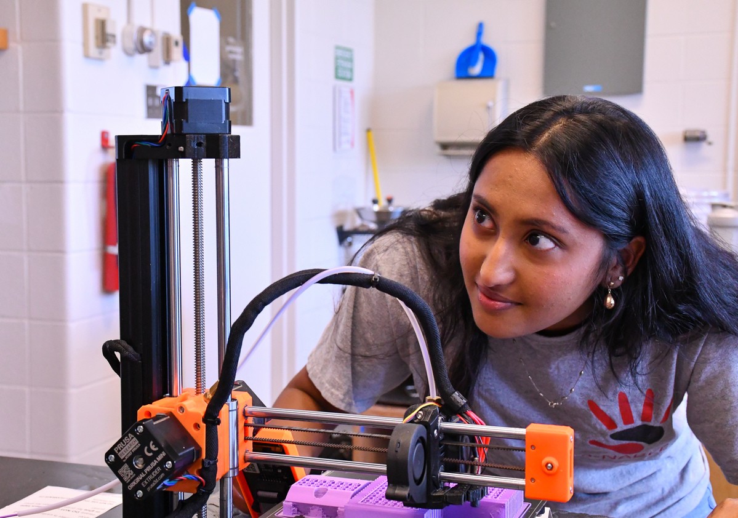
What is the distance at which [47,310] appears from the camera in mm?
1902

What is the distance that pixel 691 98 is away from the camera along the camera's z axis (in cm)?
297

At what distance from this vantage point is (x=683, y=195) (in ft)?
4.66

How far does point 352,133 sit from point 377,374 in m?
1.98

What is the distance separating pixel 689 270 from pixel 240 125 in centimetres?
175

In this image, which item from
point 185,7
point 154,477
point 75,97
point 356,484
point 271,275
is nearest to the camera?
point 154,477

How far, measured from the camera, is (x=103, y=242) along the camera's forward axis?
1.98 metres

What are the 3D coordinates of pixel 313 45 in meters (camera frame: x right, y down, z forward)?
(-0.20, -0.76, 2.91)

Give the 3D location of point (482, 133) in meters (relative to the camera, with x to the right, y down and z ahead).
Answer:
(0.37, -0.41, 2.65)

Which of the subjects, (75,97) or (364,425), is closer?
(364,425)

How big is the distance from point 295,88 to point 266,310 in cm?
78

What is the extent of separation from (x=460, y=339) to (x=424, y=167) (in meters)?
2.12

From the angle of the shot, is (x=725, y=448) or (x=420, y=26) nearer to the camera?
(x=725, y=448)

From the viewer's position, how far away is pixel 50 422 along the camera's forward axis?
192 centimetres

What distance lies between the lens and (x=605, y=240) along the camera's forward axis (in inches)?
45.7

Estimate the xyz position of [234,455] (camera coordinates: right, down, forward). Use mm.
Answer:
(-136, 198, 821)

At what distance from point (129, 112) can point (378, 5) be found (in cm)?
162

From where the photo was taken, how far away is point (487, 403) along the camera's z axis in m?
1.35

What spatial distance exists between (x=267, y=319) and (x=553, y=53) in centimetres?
146

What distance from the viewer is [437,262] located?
138 cm

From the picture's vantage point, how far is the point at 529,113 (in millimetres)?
1212

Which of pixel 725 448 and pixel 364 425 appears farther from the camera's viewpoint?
pixel 725 448

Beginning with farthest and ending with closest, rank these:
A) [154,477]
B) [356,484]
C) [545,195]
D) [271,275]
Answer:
[271,275], [545,195], [356,484], [154,477]
